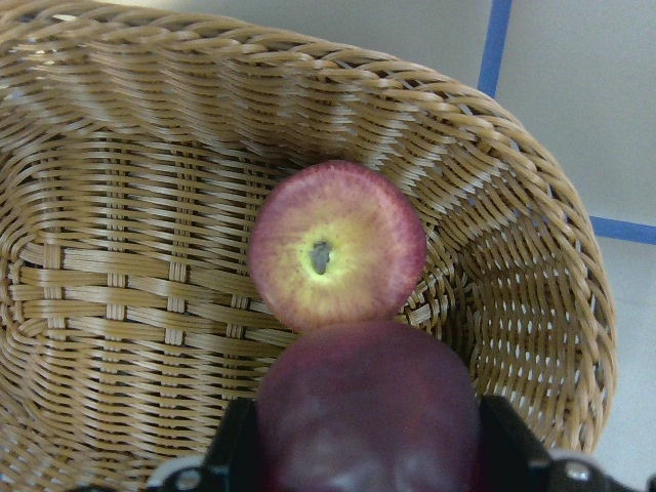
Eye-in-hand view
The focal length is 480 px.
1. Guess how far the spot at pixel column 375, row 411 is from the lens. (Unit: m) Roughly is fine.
0.14
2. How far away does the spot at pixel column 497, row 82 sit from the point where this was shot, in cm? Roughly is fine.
25
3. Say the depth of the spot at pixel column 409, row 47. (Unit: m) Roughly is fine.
0.25
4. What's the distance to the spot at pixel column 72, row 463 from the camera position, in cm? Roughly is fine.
24
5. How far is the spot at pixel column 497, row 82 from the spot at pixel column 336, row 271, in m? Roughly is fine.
0.15
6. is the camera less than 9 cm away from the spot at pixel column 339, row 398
no
